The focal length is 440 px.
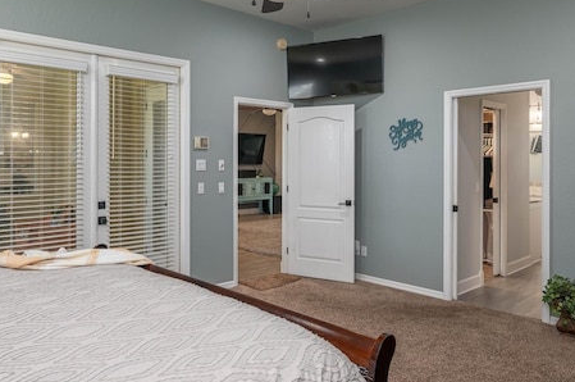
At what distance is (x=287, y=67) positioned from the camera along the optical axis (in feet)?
17.2

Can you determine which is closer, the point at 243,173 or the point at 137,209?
the point at 137,209

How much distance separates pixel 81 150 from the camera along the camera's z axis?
3.57 meters

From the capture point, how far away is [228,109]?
4.61 meters

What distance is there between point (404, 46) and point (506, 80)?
1116mm

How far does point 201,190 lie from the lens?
438 cm

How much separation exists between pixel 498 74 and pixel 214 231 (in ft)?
10.2

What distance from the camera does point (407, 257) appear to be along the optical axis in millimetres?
4889

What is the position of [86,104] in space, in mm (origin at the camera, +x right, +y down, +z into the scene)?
(-1738, -747, 3572)

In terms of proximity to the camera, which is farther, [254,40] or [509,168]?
[509,168]

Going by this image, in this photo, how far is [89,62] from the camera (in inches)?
140

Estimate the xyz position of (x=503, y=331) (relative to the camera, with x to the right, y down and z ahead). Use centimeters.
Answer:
(172, 112, 376)

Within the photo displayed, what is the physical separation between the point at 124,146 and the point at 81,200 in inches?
24.6

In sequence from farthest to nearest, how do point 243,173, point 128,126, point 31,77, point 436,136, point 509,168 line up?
point 243,173 > point 509,168 > point 436,136 > point 128,126 > point 31,77

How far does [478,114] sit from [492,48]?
102cm

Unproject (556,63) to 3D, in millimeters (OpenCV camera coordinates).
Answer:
(2257, -1088, 3906)

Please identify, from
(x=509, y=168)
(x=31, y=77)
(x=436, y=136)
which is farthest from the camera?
(x=509, y=168)

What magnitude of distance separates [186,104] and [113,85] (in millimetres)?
735

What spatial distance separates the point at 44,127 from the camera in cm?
334

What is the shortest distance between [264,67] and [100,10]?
1946mm

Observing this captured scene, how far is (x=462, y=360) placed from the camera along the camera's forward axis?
3.15 metres

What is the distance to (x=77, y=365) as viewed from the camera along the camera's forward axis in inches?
41.2

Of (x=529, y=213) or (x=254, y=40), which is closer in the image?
(x=254, y=40)
